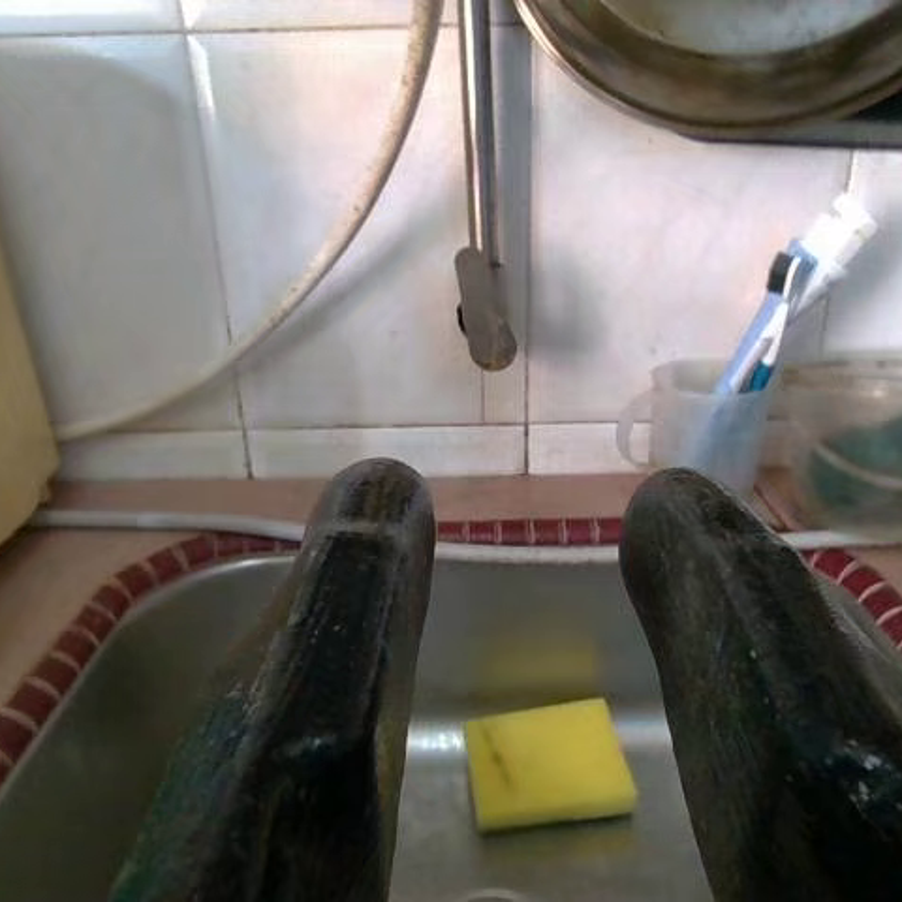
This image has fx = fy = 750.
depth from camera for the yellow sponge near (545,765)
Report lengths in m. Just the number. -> 0.449
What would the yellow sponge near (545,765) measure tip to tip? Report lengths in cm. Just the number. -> 9.3
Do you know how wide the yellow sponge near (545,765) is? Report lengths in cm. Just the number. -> 6.5
